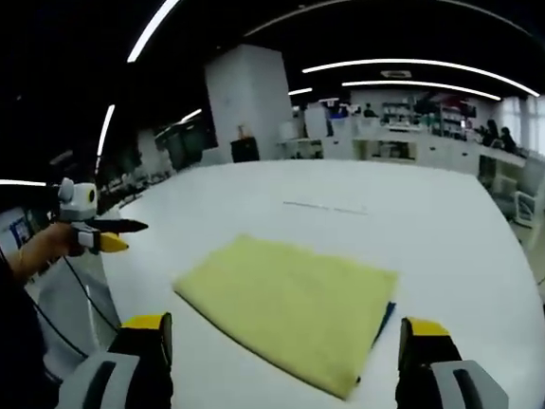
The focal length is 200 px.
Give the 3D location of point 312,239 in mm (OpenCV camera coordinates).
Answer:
(86, 76, 426)

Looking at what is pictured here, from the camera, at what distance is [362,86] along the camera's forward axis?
17.022 feet

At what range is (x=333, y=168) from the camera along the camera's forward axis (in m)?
0.950

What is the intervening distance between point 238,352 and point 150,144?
5966 millimetres

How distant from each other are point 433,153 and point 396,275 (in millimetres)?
2148

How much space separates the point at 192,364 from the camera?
0.193 m

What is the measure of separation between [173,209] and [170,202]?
15.9 cm

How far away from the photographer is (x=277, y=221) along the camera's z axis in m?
0.535

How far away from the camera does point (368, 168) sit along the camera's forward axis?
2.844 feet

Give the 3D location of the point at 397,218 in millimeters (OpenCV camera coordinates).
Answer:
(310, 29, 431)

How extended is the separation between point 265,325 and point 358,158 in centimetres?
258.9

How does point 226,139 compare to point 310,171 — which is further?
point 226,139

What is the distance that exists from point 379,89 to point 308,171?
6.144 m

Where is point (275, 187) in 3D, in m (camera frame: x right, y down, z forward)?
(0.012, -0.069, 0.819)

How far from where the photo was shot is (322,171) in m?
0.933

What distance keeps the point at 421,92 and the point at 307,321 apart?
6.829 meters

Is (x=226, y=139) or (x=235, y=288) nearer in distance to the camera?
(x=235, y=288)

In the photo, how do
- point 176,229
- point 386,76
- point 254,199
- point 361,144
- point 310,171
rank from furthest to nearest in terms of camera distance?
point 386,76
point 361,144
point 310,171
point 254,199
point 176,229

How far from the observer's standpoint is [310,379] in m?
0.159

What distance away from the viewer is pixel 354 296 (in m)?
0.256

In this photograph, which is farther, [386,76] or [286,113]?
[386,76]

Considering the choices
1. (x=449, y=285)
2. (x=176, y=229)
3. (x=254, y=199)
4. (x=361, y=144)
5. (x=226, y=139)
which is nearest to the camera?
(x=449, y=285)

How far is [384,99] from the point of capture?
195.86 inches
